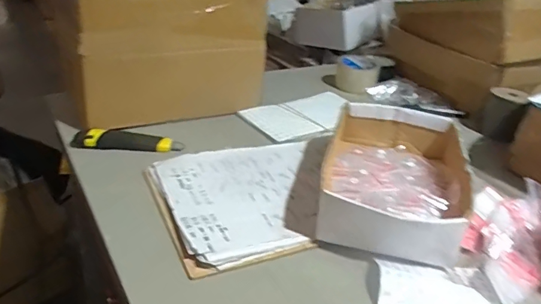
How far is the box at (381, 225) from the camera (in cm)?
57.0
